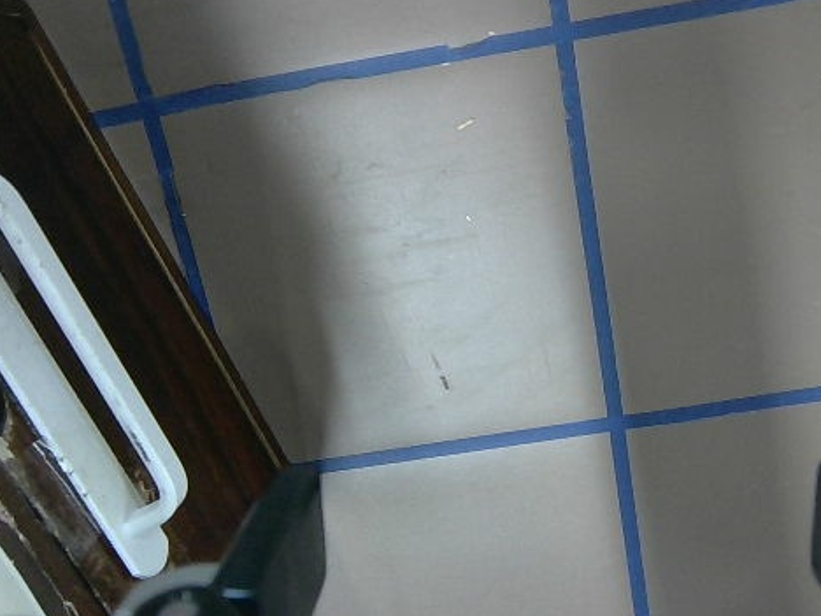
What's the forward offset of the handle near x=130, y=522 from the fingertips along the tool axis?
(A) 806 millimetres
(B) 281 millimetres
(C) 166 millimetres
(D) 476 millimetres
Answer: (C) 166 millimetres
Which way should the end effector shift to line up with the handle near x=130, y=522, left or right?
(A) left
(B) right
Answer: (A) left
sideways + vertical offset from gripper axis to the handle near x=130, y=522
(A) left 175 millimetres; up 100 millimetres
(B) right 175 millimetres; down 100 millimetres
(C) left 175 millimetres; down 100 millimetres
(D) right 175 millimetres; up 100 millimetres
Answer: (C) left 175 millimetres; down 100 millimetres
